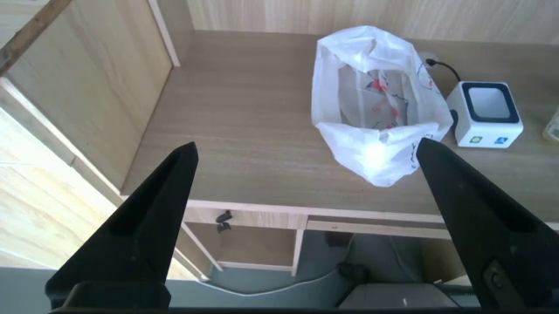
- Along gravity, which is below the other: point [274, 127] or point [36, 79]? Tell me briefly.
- Point [274, 127] is lower.
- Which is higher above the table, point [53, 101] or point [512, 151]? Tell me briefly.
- Point [53, 101] is higher.
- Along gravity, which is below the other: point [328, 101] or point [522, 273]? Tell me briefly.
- Point [328, 101] is lower.
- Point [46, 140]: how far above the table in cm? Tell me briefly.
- It's 15.9 centimeters up.
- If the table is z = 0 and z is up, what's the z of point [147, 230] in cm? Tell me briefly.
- Its height is 35.8 centimeters.
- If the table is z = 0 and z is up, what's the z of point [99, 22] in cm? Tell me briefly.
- It's 20.0 centimeters up.
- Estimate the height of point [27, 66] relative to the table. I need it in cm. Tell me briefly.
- It's 23.5 centimeters up.
